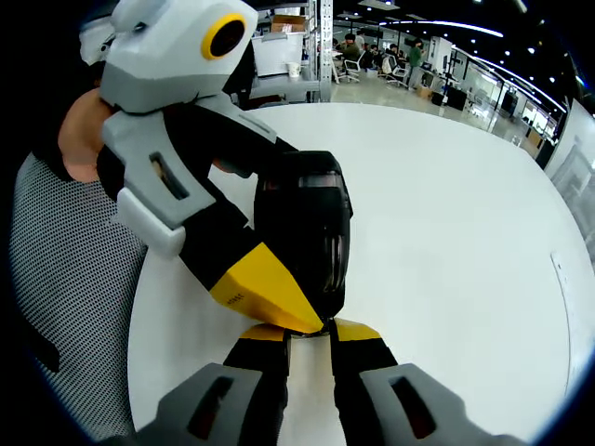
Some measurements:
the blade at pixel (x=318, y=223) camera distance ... 80 millimeters
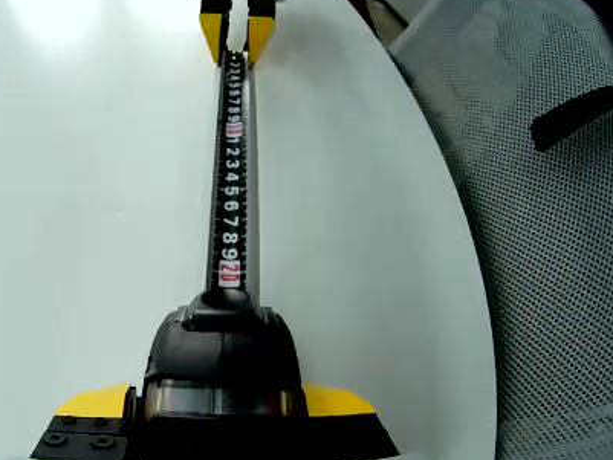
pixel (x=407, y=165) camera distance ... 238 millimeters
